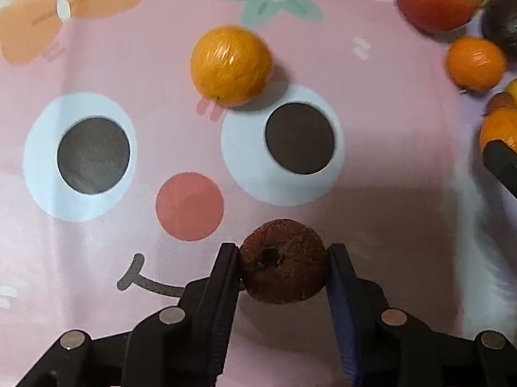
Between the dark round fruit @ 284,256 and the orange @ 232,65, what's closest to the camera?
the dark round fruit
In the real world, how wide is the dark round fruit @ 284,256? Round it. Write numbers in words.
three centimetres
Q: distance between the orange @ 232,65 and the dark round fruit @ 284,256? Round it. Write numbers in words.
nine centimetres
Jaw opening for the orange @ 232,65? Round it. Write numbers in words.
four centimetres
